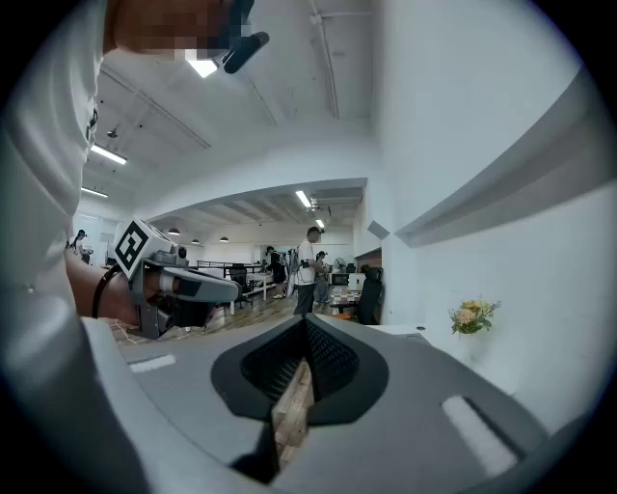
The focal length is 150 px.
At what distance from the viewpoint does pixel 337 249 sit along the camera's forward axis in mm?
5229

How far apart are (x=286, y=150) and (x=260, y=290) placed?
4779 mm

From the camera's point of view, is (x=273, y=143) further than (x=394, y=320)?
Yes

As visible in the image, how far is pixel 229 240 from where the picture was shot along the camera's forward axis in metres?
5.39

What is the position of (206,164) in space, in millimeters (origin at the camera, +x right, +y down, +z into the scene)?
(-1901, -1493, 2157)

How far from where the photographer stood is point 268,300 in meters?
4.25

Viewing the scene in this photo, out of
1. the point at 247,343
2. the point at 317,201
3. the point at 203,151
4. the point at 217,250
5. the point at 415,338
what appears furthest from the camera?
the point at 217,250

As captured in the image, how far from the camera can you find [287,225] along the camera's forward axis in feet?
17.13

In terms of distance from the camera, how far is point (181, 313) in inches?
6.52

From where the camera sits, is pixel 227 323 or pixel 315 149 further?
pixel 227 323

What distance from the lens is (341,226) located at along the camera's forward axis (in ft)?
17.38

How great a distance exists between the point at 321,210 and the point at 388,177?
3.37 meters

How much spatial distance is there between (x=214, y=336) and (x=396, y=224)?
1.41m

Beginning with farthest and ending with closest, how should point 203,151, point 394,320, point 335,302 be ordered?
point 203,151
point 335,302
point 394,320

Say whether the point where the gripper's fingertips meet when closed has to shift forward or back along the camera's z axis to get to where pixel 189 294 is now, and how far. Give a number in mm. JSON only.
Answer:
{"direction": "forward", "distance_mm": 39}

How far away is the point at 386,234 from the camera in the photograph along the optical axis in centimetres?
141.5

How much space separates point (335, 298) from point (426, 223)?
4.915 feet

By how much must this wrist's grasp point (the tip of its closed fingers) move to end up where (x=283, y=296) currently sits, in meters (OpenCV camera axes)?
(-0.867, 1.707, 4.653)

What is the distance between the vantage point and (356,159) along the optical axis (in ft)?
5.09

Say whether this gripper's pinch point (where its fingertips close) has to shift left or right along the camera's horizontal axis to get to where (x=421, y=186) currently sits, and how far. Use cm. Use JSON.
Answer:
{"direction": "right", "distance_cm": 66.4}

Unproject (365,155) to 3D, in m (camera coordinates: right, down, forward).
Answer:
(0.680, -1.080, 1.532)

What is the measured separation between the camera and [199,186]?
212.7 centimetres

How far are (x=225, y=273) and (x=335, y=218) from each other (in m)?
4.15

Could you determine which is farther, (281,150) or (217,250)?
(217,250)

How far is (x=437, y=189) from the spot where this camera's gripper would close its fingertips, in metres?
0.83

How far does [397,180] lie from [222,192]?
2287 millimetres

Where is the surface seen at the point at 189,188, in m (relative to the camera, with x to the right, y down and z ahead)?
(-2.286, -1.076, 2.201)
